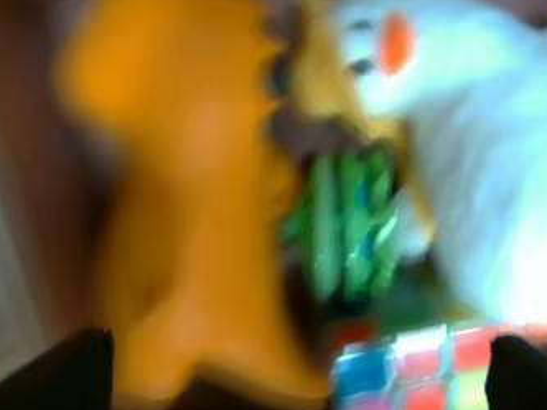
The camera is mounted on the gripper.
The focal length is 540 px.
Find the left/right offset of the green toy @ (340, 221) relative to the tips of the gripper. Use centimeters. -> right: 1.2
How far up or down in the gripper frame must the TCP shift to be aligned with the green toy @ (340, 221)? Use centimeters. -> down: 2.1
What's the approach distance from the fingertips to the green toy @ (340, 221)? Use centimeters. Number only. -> 7.6
